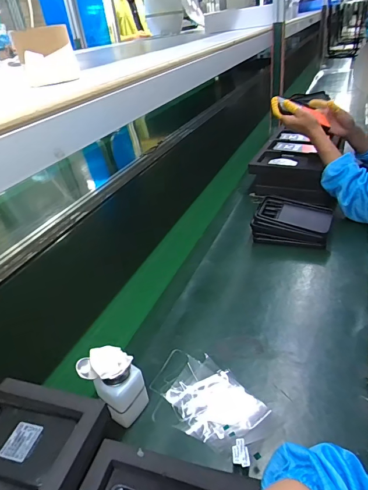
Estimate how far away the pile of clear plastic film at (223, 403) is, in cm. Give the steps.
Opposite edges: (186, 355), (260, 423)
Actual size ~ 14.5 cm
Size in pixels = sqrt((260 - 186)**2 + (423 - 355)**2) = 100 px
Focal length ~ 340 px
Depth = focal length * actual size / size in pixels = 340 * 14.5 / 100 = 49.3 cm
